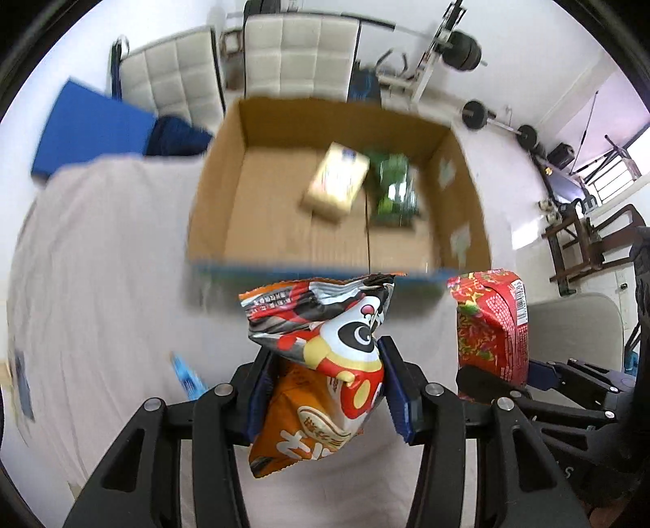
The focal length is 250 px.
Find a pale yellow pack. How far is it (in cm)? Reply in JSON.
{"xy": [337, 180], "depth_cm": 32.4}
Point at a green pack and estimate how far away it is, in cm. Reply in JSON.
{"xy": [396, 189], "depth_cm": 32.9}
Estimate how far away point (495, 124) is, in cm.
163.5
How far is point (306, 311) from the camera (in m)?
0.095
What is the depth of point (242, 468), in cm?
24.4
